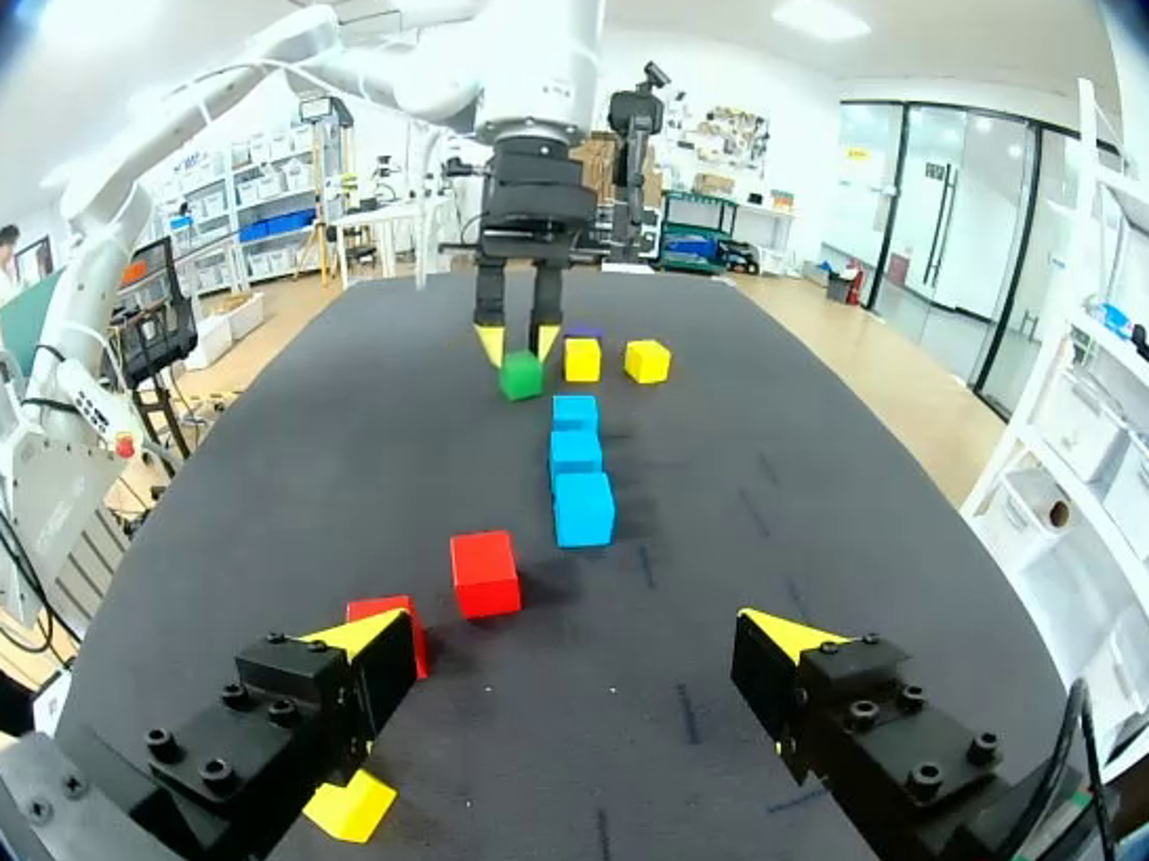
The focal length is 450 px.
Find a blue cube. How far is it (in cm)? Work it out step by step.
Location: (583, 497)
Edge pixels: (583, 474), (583, 546)
Size in pixels = 546 − 474 = 72 px
Real size ≈ 4.0 cm
Distance from the camera = focal length × real size / size in pixels = 450 × 4.0 / 72 = 25.0 cm
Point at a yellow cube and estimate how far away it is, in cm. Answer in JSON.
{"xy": [644, 358], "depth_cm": 39.6}
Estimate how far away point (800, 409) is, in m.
0.397
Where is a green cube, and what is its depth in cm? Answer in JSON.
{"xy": [522, 371], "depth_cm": 36.2}
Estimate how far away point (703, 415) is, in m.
0.373
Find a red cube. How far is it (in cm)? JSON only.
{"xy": [480, 558], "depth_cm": 20.3}
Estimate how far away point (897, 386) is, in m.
2.249
